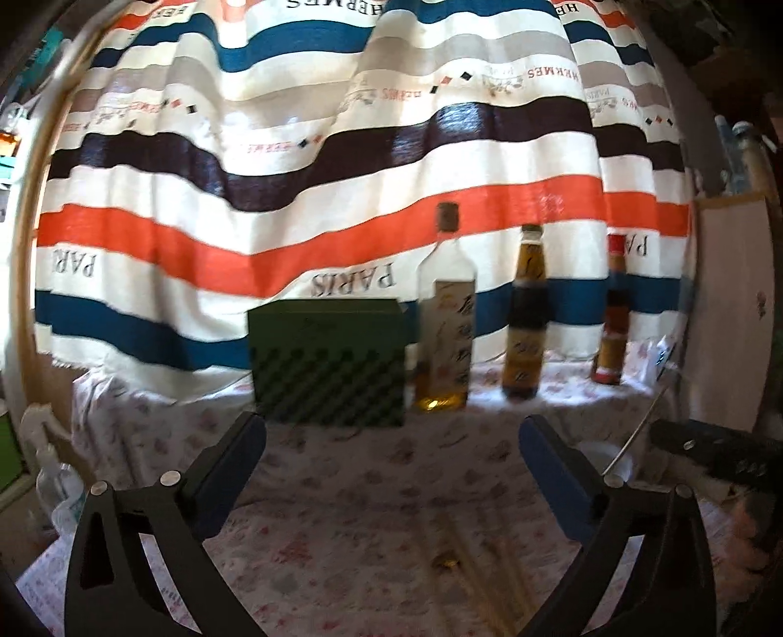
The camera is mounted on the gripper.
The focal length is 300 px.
Q1. In this image, is the oil bottle located at column 445, row 313 narrower than 3 centimetres? Yes or no?
A1. no

Q2. The dark sauce bottle located at column 528, row 313 to the green box located at column 328, row 362, how far?
A2. 27.0 centimetres

Q3. depth of the red-capped bottle located at column 614, row 313
A3. 39.8 centimetres

Q4. Can you measure the oil bottle located at column 445, row 313 to the red-capped bottle located at column 614, row 313?
A4. 31.3 centimetres

Q5. What's the distance from my viewpoint to the oil bottle located at column 445, row 313?
A5. 34.6 centimetres

